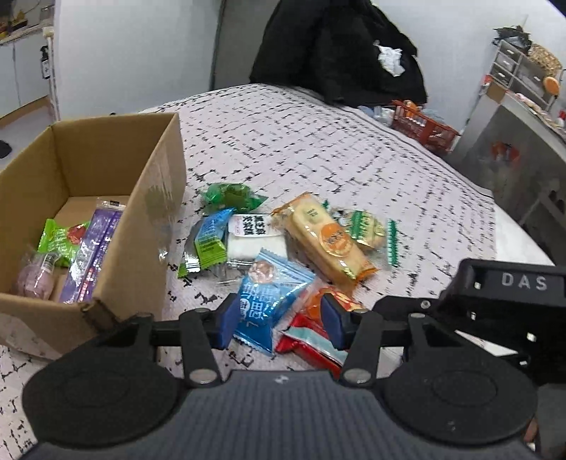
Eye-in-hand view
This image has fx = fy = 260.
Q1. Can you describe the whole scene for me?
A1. A black gripper reaches in over a table covered with a small dark pattern, where a pile of colourful wrapped packets is laid out. An open cardboard box holding a few more packets stands on the left. Behind the table are a dark draped item, pale panels and a rack of odds and ends.

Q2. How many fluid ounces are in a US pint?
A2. A US pint holds 16 US fluid ounces.

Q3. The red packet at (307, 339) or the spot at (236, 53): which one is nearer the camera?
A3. The red packet at (307, 339)

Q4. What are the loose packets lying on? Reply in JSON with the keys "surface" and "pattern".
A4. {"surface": "table", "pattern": "small dark marks on white"}

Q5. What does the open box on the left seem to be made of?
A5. It seems to be made of brown cardboard.

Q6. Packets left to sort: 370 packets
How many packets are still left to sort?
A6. There are 370 packets left to sort.

